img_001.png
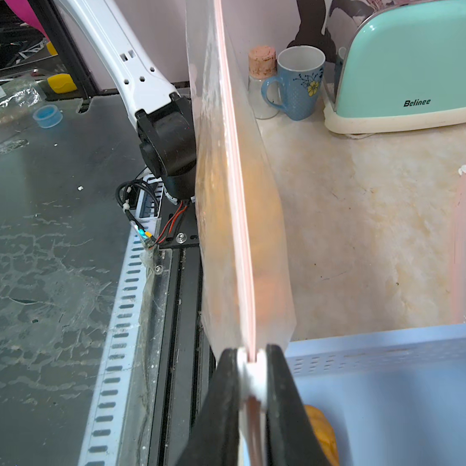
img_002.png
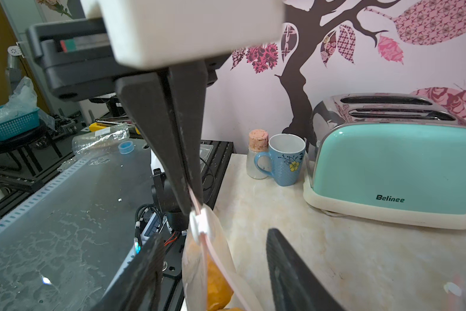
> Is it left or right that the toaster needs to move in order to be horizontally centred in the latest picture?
left
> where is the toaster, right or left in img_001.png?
right
